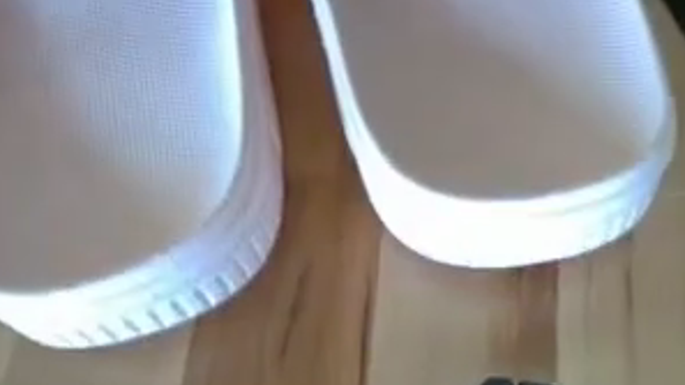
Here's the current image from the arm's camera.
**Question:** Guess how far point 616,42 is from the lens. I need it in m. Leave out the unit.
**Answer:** 0.175

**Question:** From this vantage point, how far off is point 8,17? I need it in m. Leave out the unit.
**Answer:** 0.211

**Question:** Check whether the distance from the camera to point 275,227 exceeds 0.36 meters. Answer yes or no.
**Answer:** no

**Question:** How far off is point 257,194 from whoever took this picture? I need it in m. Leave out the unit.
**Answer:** 0.174

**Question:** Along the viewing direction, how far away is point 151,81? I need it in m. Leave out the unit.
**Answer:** 0.193

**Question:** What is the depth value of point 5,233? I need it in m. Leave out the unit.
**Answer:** 0.177

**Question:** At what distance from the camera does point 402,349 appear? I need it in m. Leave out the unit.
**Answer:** 0.175

